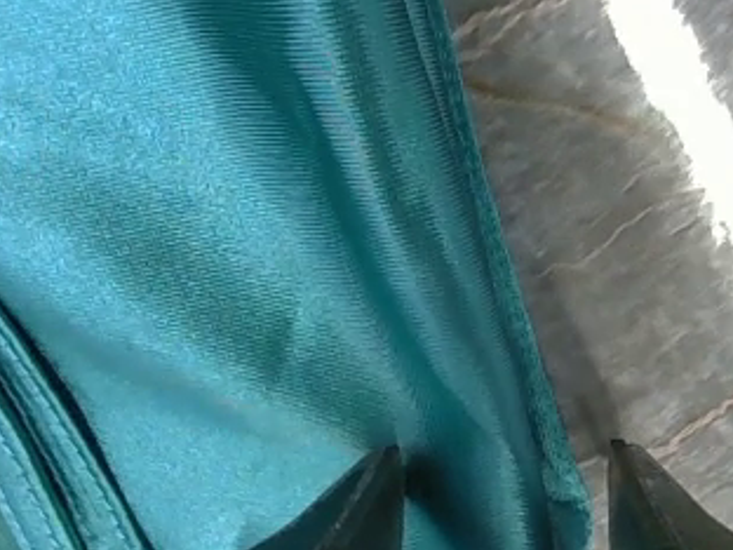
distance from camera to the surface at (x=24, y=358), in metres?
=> ~0.145 metres.
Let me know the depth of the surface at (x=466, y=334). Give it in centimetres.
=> ~13.0 centimetres.
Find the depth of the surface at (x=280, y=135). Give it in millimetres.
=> ~128 millimetres.
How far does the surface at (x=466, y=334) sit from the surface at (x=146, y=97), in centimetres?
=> ~5.3 centimetres.
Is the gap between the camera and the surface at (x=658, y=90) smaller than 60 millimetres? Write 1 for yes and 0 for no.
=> 0
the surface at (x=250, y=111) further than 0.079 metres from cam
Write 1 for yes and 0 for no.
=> 1
